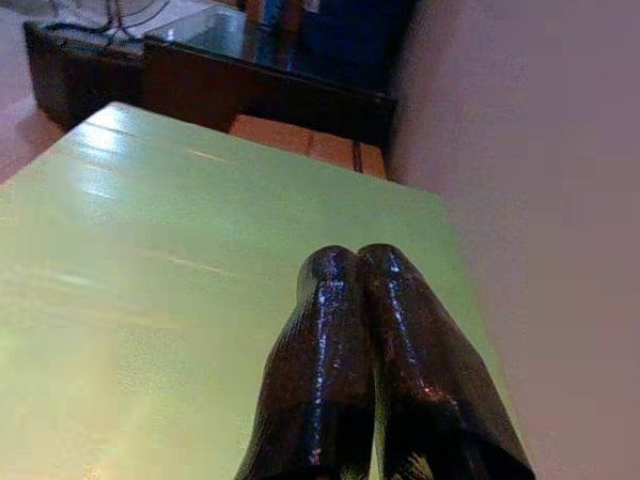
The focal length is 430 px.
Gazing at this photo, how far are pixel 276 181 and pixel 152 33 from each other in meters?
0.553

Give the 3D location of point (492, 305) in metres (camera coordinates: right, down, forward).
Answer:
(0.155, 0.059, 0.385)

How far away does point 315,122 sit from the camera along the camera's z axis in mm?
887

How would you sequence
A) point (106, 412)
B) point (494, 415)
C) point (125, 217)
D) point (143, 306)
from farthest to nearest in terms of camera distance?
point (125, 217) → point (143, 306) → point (106, 412) → point (494, 415)

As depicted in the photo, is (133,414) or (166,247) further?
(166,247)

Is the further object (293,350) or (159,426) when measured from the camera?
(159,426)

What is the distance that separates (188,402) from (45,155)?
30.6 centimetres

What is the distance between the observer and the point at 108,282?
0.318 metres

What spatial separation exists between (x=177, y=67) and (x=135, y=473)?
791 mm

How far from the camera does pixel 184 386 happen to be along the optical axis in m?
0.269

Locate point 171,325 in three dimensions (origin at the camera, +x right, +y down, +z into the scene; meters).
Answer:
(-0.105, 0.061, 0.303)

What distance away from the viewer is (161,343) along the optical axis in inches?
11.38

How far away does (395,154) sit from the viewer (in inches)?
32.50

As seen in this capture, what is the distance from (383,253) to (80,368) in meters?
0.247

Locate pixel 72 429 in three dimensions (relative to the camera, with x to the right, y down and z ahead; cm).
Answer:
(-13.5, 10.3, 23.3)

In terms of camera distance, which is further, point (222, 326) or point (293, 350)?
point (222, 326)

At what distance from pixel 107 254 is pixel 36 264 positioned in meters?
0.047

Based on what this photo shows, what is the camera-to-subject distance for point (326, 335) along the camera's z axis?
65mm

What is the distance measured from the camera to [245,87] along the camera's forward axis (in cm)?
85.7

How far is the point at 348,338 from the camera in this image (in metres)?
0.065

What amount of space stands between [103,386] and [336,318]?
0.242 metres

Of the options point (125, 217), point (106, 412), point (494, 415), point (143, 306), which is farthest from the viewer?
point (125, 217)

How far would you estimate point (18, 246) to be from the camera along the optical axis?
323 millimetres
